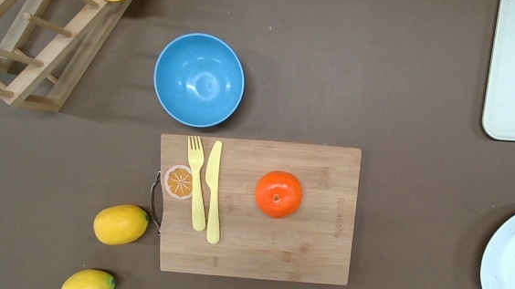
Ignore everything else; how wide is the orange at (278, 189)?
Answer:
Somewhere near 2.8in.
